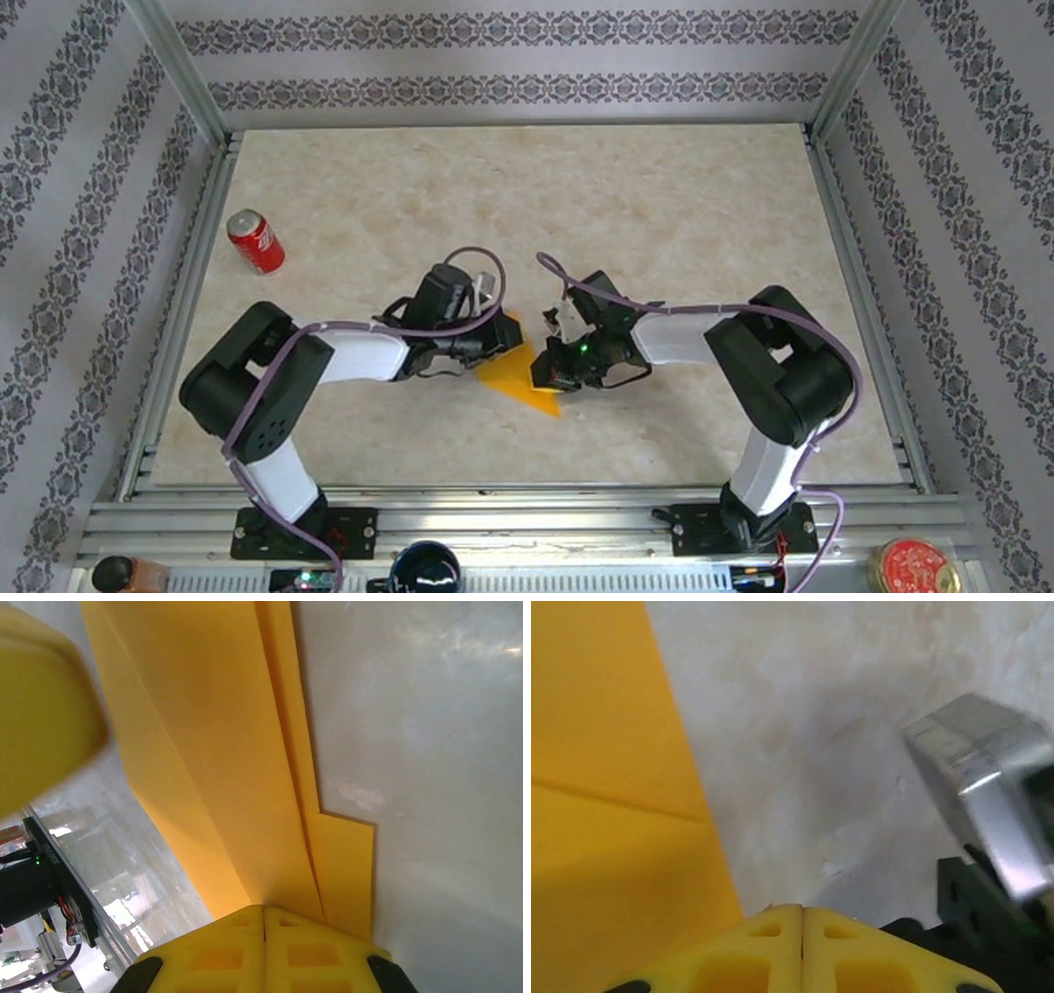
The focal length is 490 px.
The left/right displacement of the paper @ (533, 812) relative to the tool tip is 1.8 inches left.
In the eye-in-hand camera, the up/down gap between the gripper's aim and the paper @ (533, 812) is 1.0 inches up.
